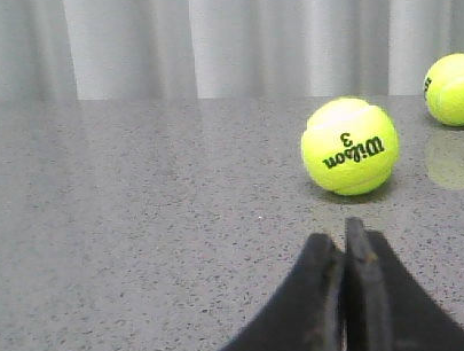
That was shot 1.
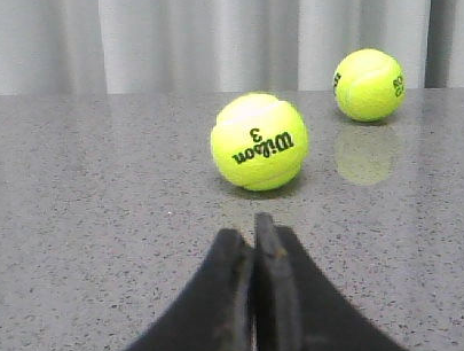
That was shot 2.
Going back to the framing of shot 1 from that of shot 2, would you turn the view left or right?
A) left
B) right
A) left
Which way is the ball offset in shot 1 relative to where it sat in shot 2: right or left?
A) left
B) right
B) right
